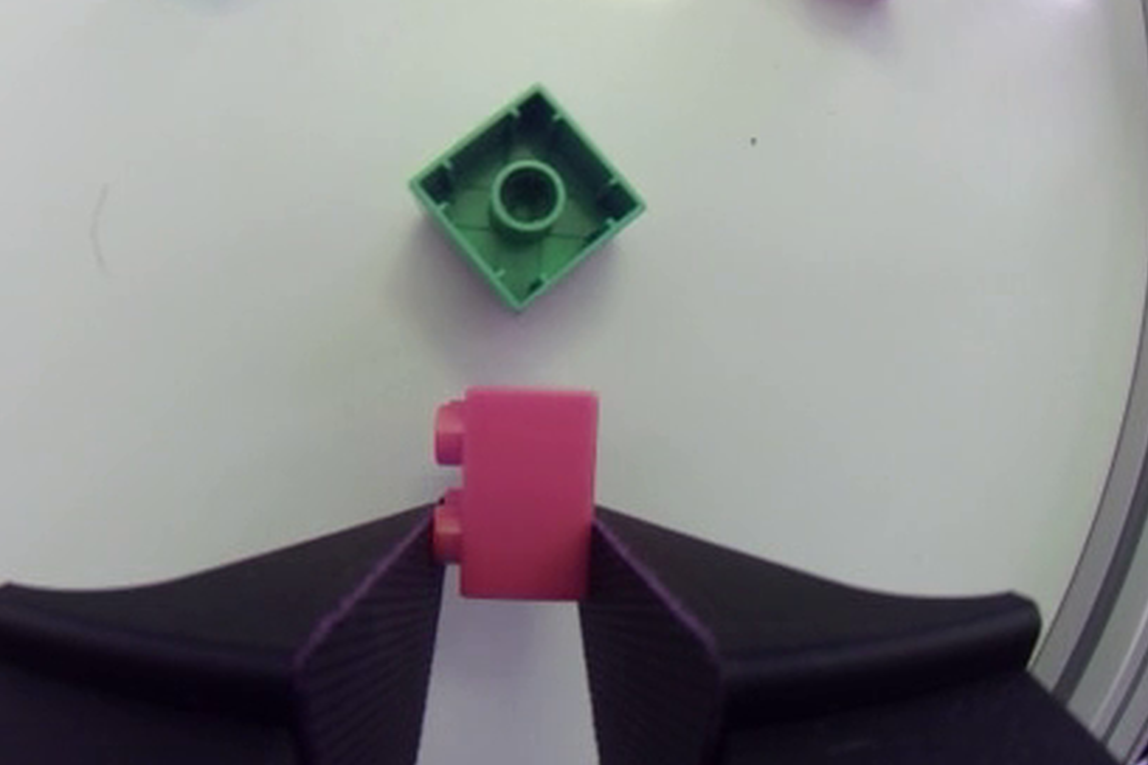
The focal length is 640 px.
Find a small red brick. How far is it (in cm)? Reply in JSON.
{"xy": [521, 487], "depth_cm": 9.9}
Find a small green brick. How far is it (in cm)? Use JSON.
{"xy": [533, 195], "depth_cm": 11.9}
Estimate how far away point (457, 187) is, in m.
0.121
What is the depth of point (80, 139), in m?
0.130
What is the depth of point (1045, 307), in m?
0.141
